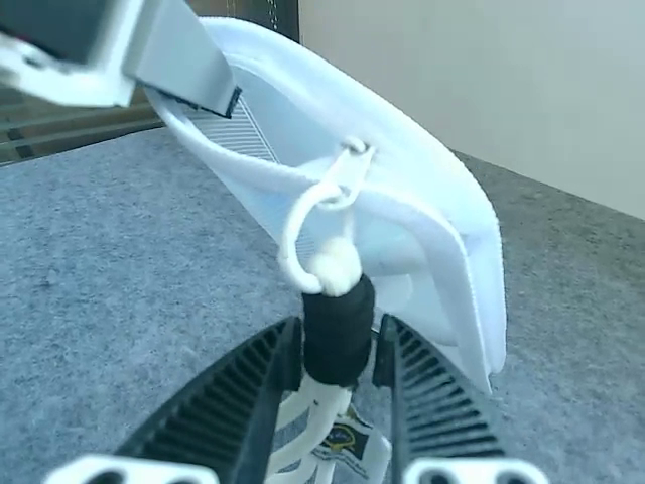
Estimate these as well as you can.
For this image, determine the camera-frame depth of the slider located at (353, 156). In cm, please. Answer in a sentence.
The estimated depth of the slider located at (353, 156) from the camera is 11.4 cm.
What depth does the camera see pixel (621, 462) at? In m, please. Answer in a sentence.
In camera coordinates, pixel (621, 462) has a depth of 0.221 m.
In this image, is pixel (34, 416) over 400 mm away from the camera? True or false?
false
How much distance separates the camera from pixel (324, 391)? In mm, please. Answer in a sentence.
Pixel (324, 391) sits 130 mm from the camera.
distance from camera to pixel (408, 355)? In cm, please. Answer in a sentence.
Pixel (408, 355) sits 11.4 cm from the camera.
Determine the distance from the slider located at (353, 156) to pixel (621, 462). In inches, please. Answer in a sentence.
A straight line from the slider located at (353, 156) to pixel (621, 462) would be 8.5 in long.
